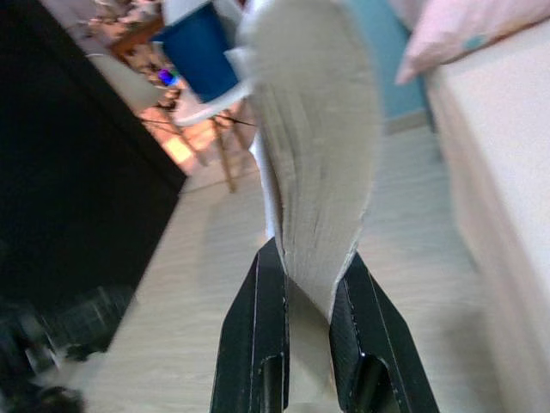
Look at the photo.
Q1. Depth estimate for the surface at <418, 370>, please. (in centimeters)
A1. Approx. 6.3 centimeters.

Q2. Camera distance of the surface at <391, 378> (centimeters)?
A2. Approx. 6.1 centimeters.

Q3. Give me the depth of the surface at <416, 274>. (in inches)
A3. Approx. 36.4 inches.

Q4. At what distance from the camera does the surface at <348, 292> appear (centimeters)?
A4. Approx. 7.1 centimeters.

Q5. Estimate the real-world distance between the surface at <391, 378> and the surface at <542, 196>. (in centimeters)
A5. Approx. 48.1 centimeters.

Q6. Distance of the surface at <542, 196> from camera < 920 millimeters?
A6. Yes.

